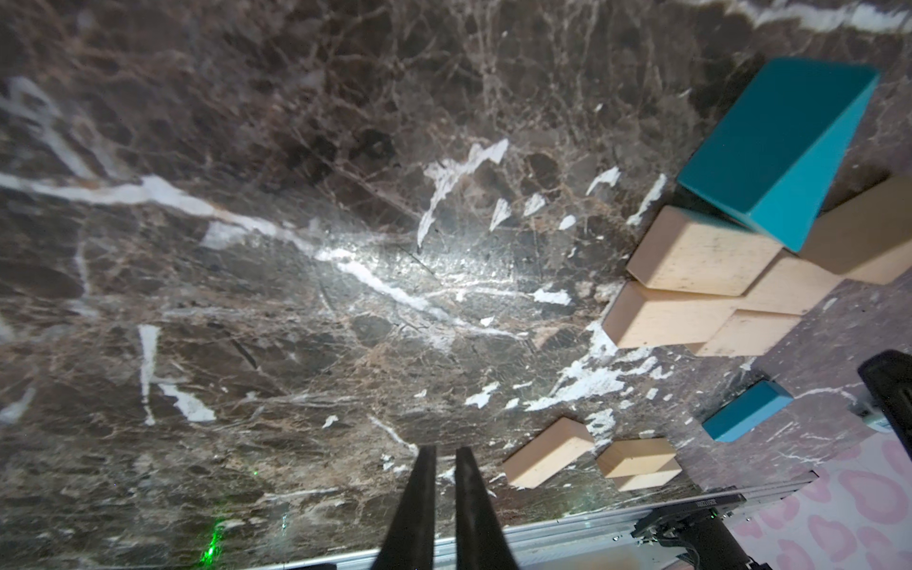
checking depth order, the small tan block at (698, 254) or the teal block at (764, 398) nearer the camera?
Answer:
I'd say the small tan block.
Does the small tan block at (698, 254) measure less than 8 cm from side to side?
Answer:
Yep.
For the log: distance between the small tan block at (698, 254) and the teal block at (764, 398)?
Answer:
~21.2 cm
